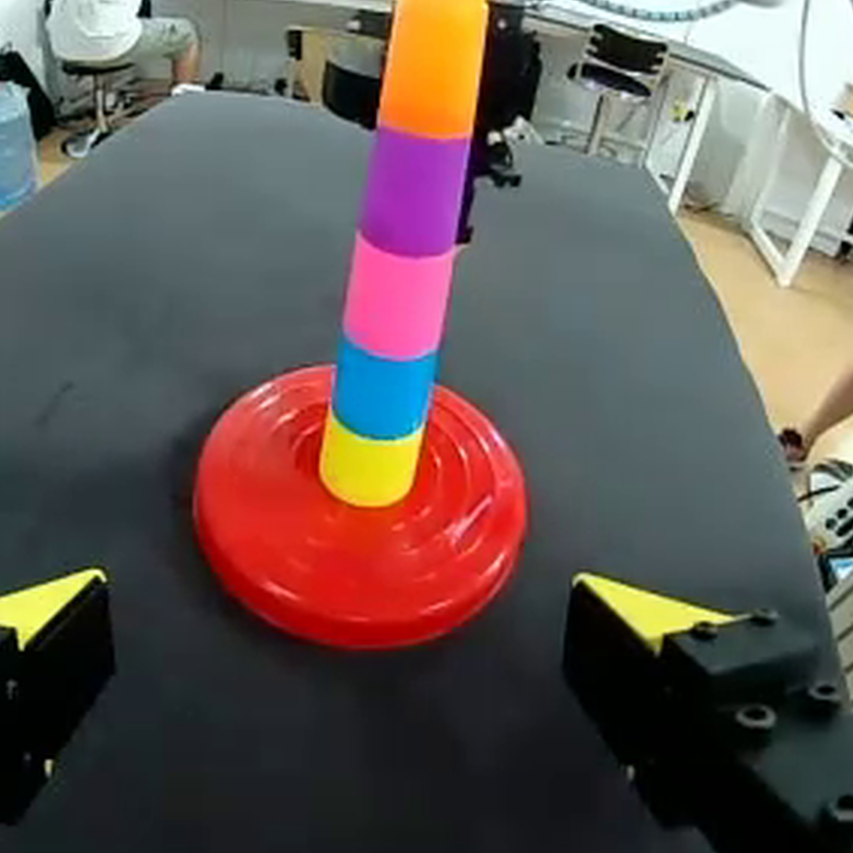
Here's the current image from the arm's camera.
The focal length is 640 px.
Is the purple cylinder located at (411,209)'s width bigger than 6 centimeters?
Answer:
No
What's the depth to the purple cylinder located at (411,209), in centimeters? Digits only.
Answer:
21.9
